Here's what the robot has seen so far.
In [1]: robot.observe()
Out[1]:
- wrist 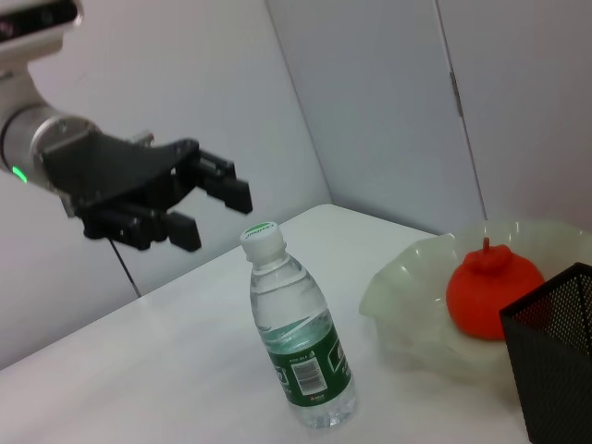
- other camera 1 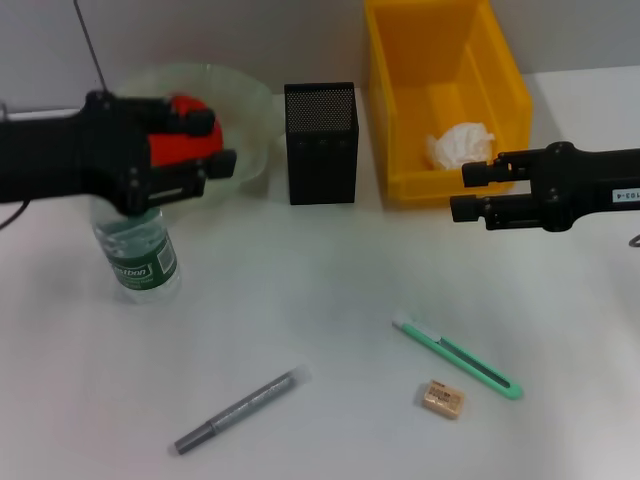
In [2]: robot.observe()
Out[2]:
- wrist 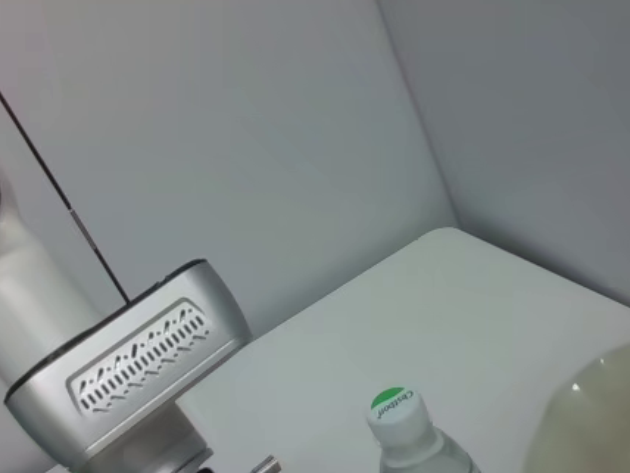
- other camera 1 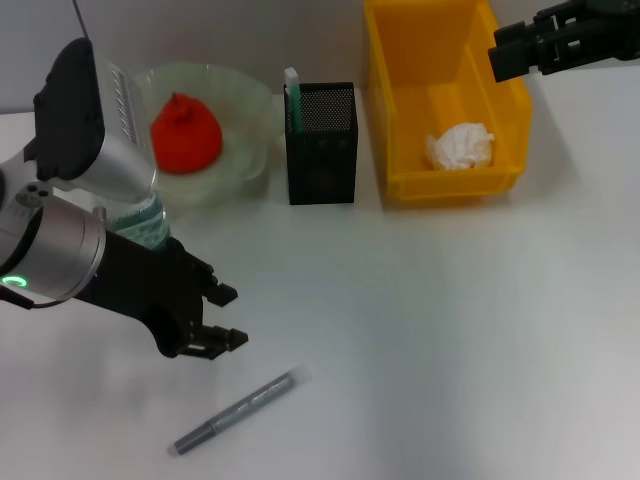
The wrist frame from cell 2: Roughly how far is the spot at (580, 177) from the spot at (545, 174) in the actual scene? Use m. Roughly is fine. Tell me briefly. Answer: Around 0.05 meters.
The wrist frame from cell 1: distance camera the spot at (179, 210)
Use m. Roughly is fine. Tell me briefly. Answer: Around 0.88 meters.
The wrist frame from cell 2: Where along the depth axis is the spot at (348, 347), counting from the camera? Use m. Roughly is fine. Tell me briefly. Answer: Somewhere near 0.86 meters.
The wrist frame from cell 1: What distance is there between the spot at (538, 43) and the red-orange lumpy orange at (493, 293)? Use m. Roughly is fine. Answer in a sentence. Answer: The distance is about 0.21 meters.
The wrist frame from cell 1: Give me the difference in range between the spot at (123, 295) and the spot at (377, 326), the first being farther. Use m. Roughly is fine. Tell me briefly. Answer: Close to 0.36 meters.
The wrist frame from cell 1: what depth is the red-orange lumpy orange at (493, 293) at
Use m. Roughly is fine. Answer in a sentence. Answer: It's about 0.48 meters away.
